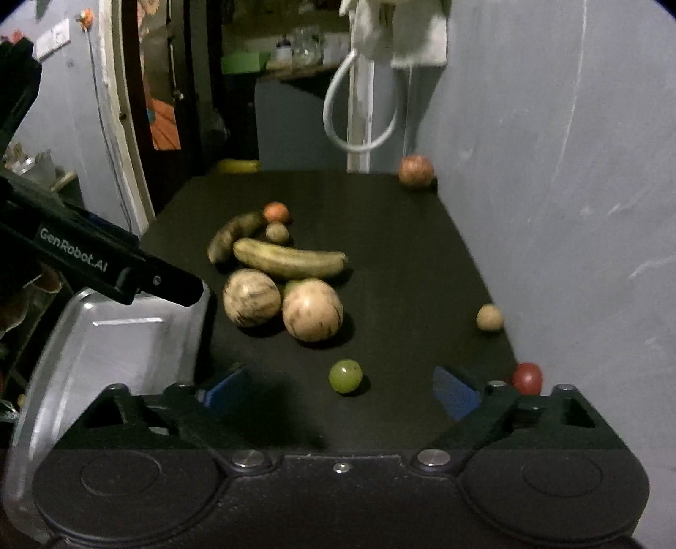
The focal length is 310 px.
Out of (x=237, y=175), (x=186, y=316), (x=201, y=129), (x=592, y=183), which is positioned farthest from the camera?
(x=201, y=129)

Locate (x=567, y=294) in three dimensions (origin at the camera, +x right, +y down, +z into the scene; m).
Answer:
(0.182, 0.002, 0.208)

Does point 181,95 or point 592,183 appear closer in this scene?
point 592,183

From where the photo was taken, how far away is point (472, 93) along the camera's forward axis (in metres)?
0.344

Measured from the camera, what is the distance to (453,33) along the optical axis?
35.5 cm

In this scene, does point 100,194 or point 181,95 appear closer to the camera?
point 100,194

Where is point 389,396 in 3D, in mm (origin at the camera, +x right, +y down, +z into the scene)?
(39, 86, 247)

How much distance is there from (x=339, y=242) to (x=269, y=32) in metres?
1.979

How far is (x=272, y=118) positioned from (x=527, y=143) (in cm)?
106.5

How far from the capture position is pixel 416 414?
0.234 metres

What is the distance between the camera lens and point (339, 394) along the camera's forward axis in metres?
0.247

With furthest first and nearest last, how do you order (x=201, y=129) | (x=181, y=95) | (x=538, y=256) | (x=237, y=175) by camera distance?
(x=201, y=129)
(x=181, y=95)
(x=237, y=175)
(x=538, y=256)

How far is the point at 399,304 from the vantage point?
32.5 cm

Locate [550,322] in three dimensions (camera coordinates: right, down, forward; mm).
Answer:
(181, 27, 231)

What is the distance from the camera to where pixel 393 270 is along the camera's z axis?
0.364 m

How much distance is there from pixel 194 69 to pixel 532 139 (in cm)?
181.9

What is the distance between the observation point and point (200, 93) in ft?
4.694

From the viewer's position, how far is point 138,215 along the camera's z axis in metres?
0.901

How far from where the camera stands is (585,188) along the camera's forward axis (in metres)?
0.176

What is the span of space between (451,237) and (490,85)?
218 mm

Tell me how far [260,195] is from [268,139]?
0.776m

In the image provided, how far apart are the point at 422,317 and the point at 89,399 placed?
344 mm

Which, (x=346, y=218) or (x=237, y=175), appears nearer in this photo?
(x=346, y=218)
